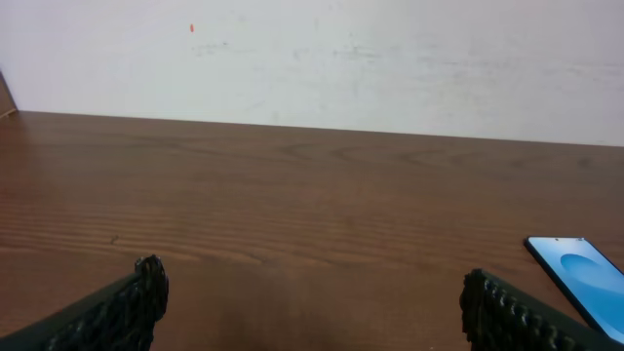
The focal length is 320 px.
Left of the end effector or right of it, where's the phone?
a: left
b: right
b
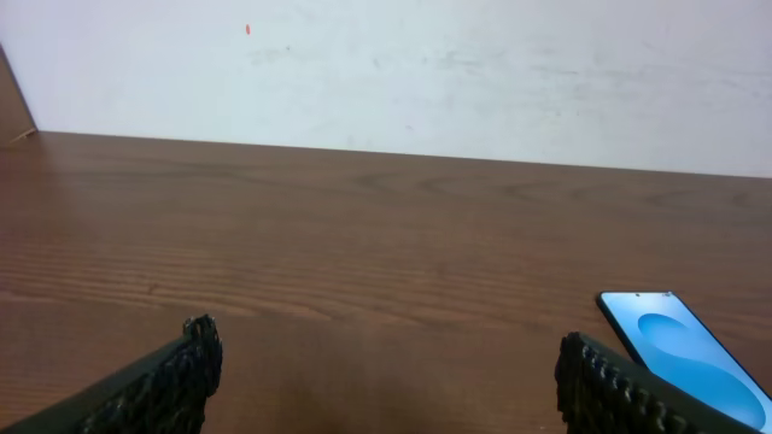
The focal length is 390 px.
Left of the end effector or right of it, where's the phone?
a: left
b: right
b
